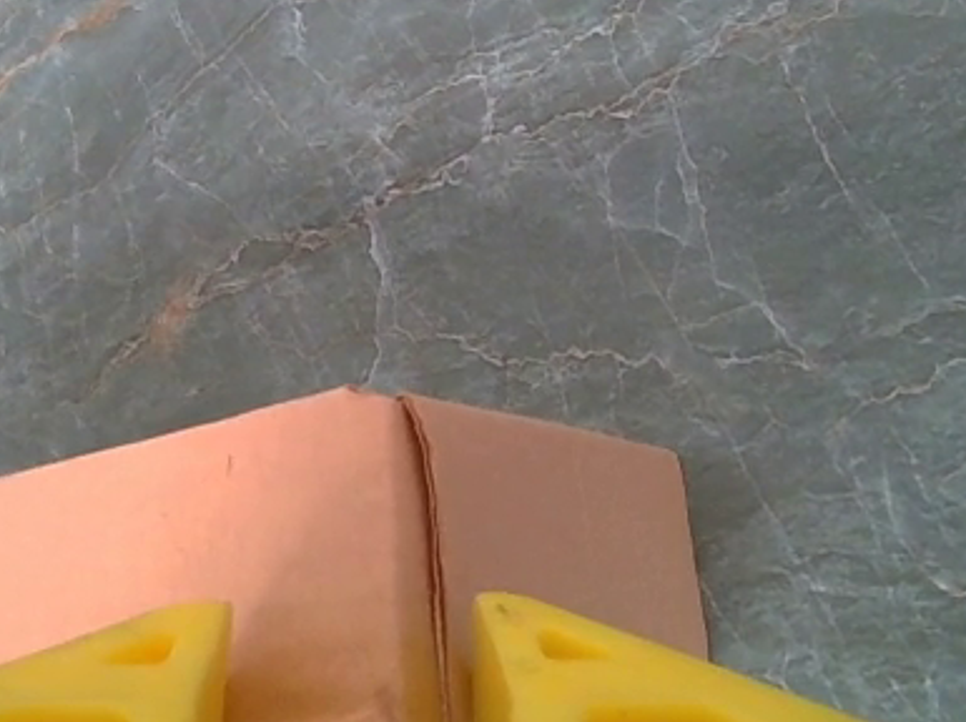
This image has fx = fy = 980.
[INFO] sideways move to the paper box located at (350, 515) (millimetres; count right as positive): -1
[INFO] up/down move to align with the paper box located at (350, 515) (tool frame) (millimetres; use signs: + is down): -9
[INFO] jaw tips to the paper box located at (350, 515) forward along the approach axis (millimetres): 8
